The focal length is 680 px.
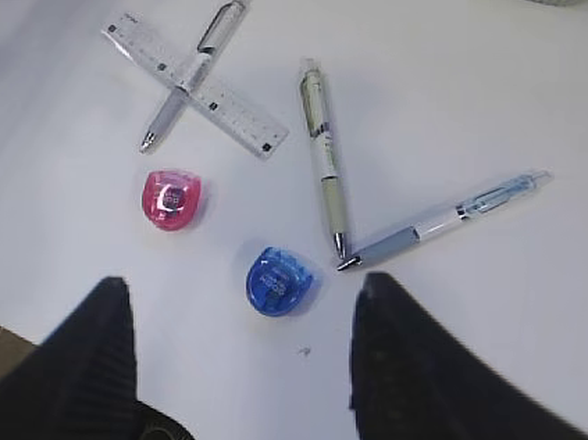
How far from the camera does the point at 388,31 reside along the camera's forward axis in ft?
1.641

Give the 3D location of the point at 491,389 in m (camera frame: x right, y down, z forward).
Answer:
(0.023, 0.020, 0.086)

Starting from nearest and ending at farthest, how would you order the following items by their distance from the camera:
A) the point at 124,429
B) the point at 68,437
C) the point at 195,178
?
the point at 68,437 < the point at 124,429 < the point at 195,178

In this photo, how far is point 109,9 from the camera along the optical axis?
52.4cm

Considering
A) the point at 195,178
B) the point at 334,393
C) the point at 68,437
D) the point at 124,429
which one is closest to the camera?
the point at 68,437

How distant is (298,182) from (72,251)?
16.5cm

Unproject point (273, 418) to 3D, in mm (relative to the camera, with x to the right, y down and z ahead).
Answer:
(-14, 122, 437)

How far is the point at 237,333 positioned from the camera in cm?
45.2

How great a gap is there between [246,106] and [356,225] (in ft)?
0.387

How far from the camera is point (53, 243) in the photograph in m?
0.477

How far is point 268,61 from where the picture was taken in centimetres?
50.1

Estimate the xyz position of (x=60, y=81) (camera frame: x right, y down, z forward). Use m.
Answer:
(-0.180, -0.107, 0.510)

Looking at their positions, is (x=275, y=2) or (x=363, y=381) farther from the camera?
(x=275, y=2)

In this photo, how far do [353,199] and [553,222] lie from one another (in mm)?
127

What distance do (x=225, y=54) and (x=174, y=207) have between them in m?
0.130

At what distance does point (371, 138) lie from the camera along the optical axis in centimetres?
48.0

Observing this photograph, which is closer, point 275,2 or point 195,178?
point 195,178

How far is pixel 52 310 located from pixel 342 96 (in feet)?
0.826

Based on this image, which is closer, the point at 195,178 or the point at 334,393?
the point at 334,393

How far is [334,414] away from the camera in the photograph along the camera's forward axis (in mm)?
435

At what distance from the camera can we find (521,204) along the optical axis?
459mm

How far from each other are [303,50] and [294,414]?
0.833ft

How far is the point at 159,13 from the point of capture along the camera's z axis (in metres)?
0.519
